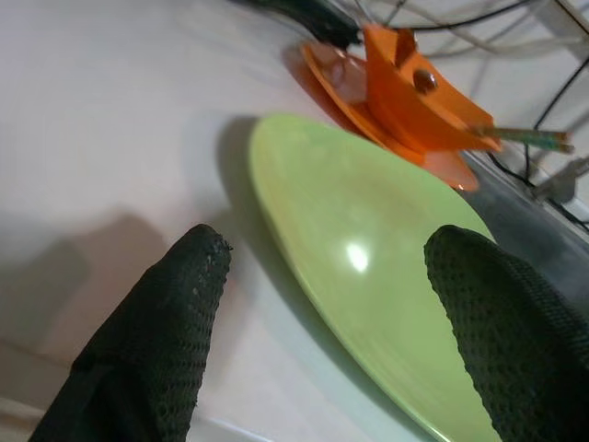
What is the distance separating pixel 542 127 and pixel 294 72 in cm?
48.2

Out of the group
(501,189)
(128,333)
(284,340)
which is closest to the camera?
(128,333)

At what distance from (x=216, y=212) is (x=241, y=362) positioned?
0.069 meters

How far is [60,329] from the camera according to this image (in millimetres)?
105

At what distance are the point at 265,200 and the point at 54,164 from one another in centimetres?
8.2

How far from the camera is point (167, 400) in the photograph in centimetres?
6.3

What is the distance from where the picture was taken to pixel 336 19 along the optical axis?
1.557 ft

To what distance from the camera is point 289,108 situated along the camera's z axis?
0.287m

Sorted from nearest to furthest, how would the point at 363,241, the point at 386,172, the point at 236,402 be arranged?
the point at 236,402 < the point at 363,241 < the point at 386,172

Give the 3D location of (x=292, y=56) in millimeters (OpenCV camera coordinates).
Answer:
(-5, -165, 362)

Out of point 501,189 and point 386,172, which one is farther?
point 501,189

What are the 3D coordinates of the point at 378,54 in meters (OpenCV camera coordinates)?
(0.070, -0.147, 0.318)

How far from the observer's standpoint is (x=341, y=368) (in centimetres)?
15.2

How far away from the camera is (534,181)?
631 mm

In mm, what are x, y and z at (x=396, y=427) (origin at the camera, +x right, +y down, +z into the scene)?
(40, 82, 150)

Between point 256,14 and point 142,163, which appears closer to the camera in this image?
point 142,163

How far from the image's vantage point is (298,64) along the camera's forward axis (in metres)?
0.359

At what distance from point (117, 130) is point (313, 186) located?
10.4 centimetres

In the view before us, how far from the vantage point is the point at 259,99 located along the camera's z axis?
0.877 feet

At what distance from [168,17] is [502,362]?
11.85 inches

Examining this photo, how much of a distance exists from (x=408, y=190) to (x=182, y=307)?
251mm

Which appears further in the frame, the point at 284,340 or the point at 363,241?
the point at 363,241

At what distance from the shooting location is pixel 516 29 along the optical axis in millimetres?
511
